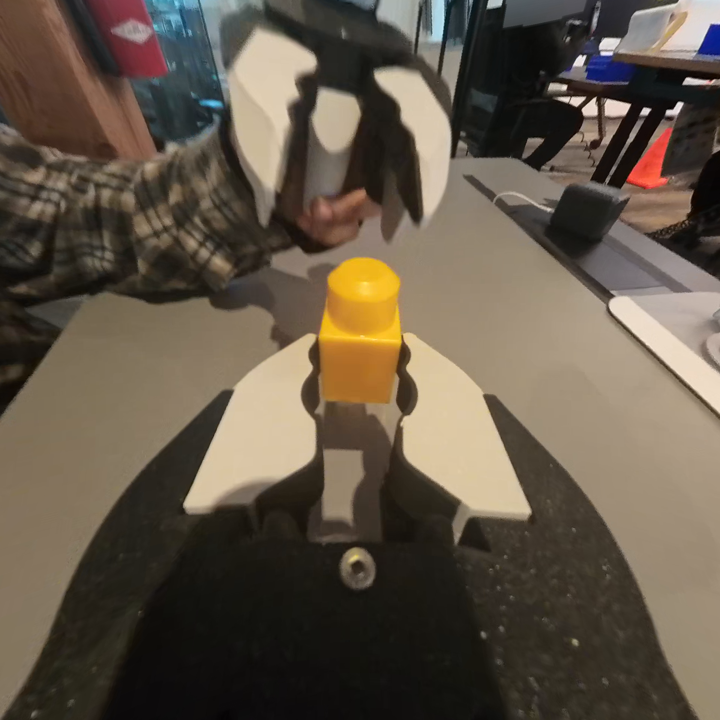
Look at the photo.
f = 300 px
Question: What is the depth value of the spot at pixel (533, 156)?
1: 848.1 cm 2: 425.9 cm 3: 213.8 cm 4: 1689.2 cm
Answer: 3

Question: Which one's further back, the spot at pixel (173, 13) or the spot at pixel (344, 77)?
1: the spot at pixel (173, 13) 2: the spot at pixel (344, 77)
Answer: 1

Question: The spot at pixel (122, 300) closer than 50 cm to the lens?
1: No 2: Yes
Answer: 2

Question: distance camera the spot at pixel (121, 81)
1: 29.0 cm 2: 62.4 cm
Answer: 2

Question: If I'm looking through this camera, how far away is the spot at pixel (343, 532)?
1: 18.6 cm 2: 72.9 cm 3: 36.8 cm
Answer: 1

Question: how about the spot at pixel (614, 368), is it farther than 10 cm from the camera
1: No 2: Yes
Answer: 2

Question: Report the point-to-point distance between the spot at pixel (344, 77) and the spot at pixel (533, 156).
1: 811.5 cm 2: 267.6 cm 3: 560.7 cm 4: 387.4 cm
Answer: 2

